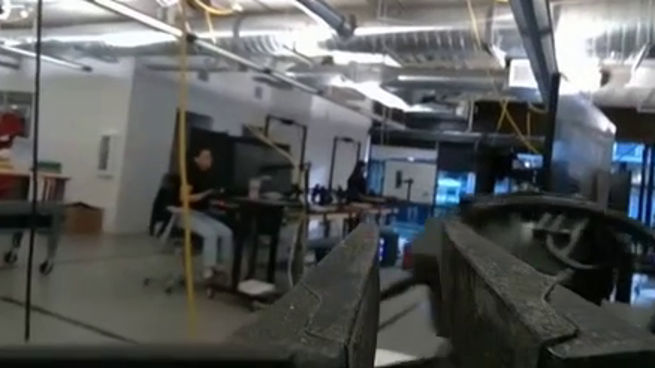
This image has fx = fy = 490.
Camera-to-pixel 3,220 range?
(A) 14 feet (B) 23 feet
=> A
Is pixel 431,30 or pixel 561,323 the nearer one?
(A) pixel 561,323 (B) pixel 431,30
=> A
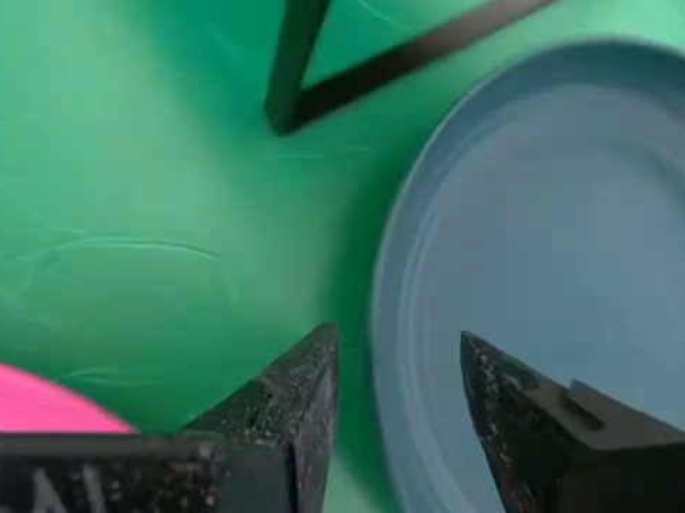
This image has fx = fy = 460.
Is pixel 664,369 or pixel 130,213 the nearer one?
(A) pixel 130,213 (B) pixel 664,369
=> A
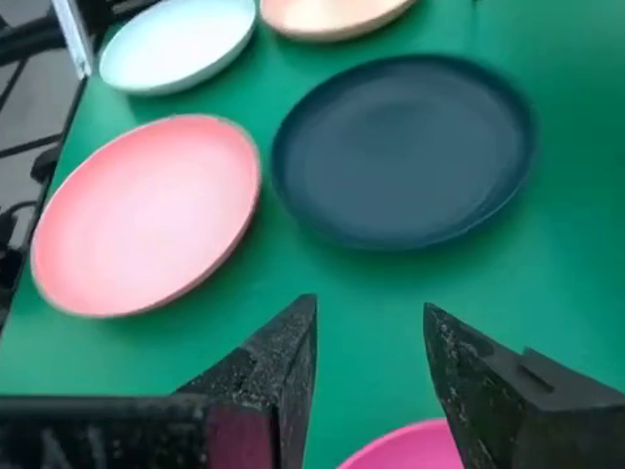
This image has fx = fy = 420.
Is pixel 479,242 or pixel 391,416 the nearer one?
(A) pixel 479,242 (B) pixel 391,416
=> B
